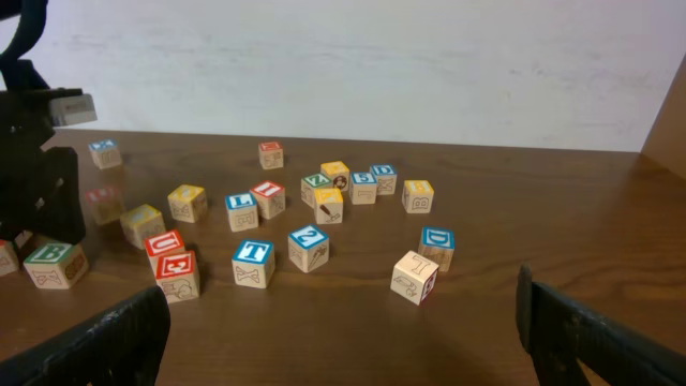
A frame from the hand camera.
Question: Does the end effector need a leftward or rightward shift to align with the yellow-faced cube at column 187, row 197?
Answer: Left.

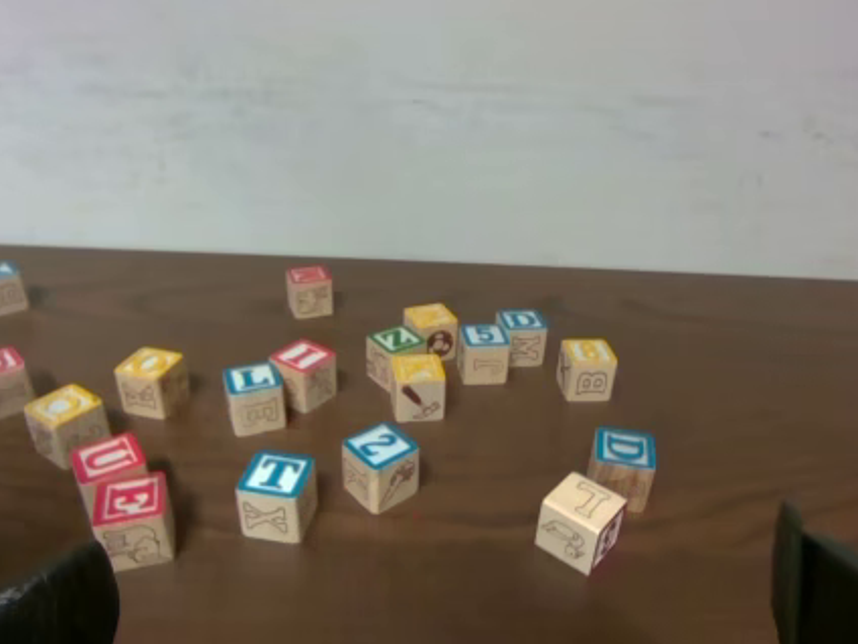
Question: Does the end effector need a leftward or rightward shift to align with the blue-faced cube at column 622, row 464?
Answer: Right.

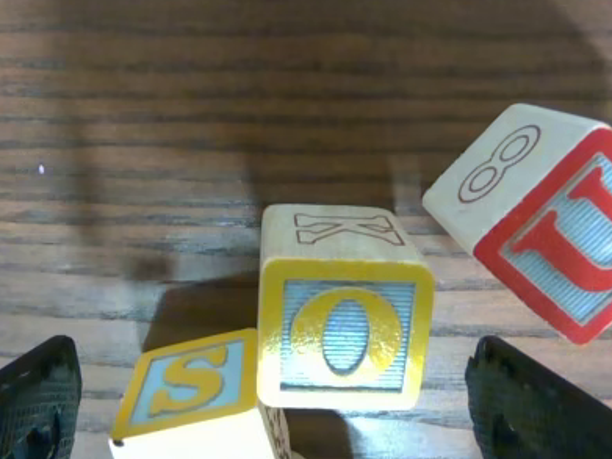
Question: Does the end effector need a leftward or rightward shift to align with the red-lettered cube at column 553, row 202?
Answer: Right.

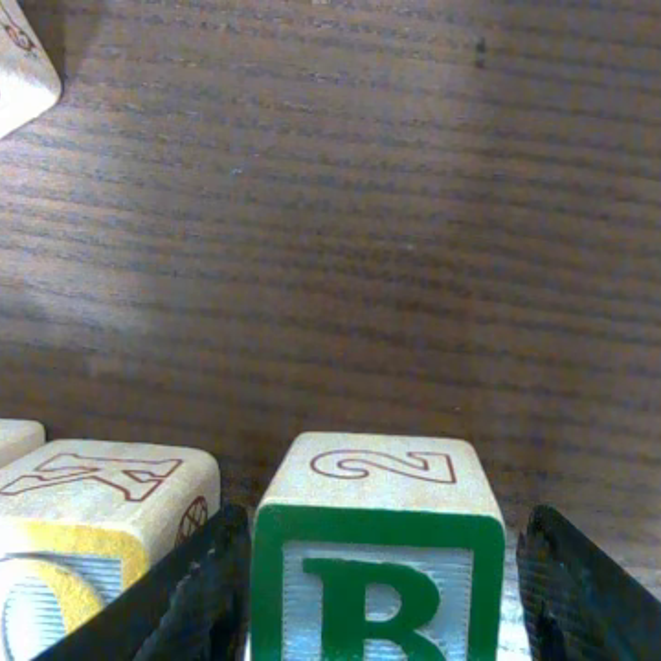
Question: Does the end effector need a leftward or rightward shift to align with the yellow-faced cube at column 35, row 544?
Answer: Left.

